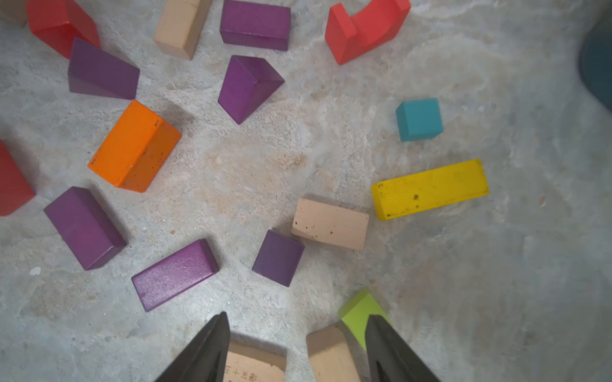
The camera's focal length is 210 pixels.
| the orange block at pixel <139, 144> distance along gripper axis | 9.6 centimeters. |
| jaw alignment to the red block at pixel <60, 21> | Left: 18.7 centimeters and up: 12.7 centimeters. |
| pre-approach gripper alignment for the orange block at pixel <139, 144> | Left: 12.1 centimeters and up: 4.9 centimeters. |
| lateral gap from the gripper to the purple brick at pixel <94, 240> | Left: 16.2 centimeters. |
| the red block at pixel <60, 21> depth along approach from the gripper tips | 14.1 centimeters. |
